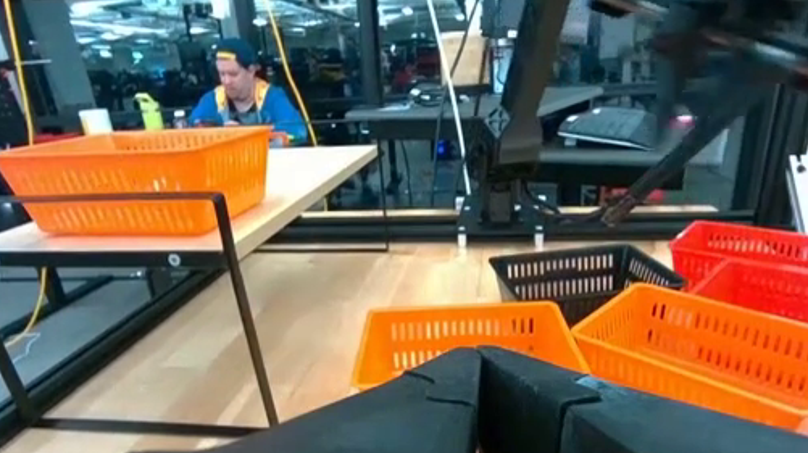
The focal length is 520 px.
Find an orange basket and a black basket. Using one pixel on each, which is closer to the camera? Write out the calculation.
Orange basket: pixel (412, 334), depth ≈ 42.3 cm
Black basket: pixel (576, 278), depth ≈ 55.1 cm
Comparison: 42.3 < 55.1
Closer: orange basket
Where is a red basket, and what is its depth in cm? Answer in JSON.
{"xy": [694, 242], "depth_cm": 57.0}
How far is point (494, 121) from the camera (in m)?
0.68
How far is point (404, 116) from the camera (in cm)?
116.5
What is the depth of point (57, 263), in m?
0.34
